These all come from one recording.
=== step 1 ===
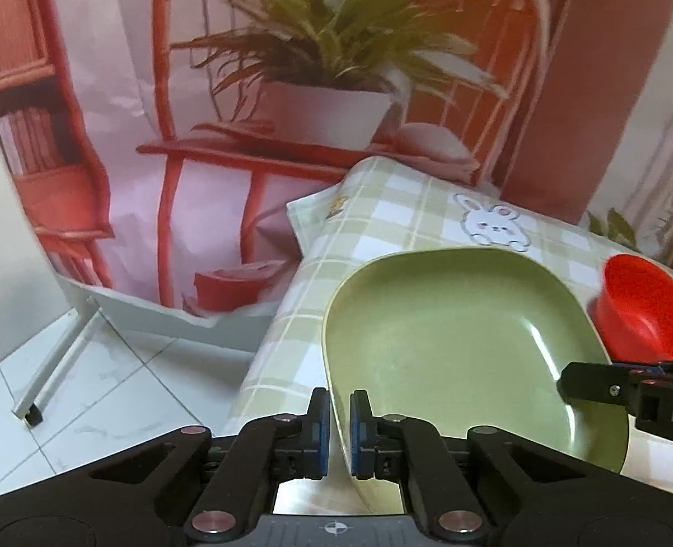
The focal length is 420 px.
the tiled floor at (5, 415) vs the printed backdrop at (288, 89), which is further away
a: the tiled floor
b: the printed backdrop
a

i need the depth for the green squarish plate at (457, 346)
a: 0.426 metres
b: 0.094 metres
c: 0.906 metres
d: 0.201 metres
d

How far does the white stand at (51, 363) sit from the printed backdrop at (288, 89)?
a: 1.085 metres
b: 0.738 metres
b

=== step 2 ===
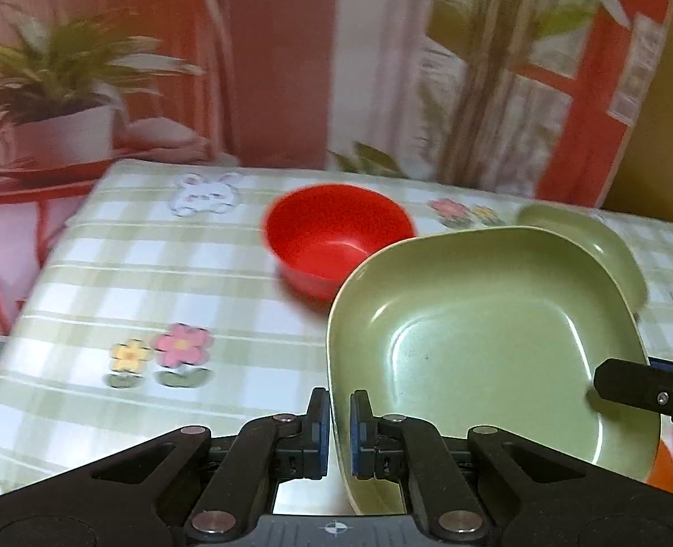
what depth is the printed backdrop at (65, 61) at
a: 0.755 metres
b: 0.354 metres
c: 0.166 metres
b

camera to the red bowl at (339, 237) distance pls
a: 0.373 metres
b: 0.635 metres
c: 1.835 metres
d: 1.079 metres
a

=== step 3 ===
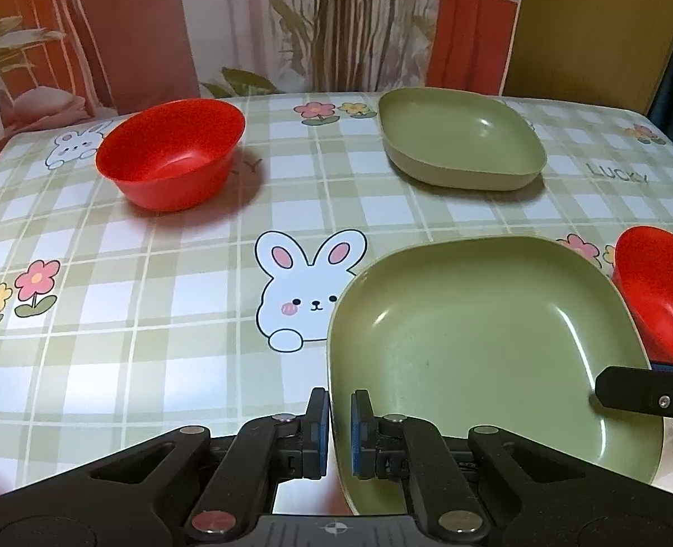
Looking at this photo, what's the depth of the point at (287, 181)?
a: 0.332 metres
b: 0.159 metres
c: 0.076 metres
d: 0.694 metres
a

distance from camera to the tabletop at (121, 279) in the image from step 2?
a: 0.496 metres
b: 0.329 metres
b

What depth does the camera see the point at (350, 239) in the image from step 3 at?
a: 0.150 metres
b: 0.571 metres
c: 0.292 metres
c

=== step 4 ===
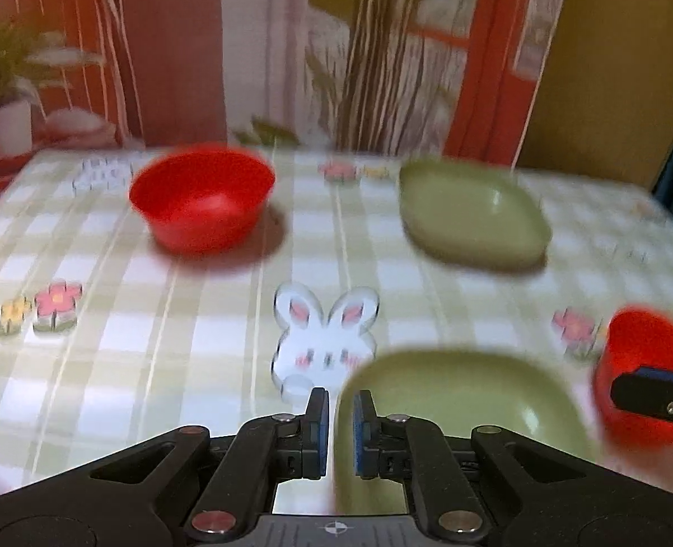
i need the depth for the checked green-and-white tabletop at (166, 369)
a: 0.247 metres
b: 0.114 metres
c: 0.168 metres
a

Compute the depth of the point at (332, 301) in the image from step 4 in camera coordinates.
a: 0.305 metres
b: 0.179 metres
a

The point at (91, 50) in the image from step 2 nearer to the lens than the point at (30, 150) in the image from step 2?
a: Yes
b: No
a

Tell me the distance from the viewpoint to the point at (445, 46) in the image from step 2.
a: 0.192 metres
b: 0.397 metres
b

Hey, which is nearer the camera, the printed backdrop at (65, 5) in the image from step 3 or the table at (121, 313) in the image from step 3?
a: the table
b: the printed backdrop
a

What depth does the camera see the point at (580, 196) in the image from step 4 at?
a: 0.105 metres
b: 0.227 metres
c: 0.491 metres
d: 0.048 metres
c

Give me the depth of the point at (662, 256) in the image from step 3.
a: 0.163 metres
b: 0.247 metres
b

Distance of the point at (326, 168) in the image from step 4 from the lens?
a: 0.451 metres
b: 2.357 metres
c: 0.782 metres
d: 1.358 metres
a

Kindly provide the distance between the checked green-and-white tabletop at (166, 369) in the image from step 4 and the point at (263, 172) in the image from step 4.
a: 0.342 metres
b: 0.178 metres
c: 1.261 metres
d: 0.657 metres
b

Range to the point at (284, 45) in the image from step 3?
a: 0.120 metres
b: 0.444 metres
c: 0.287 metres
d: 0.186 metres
b

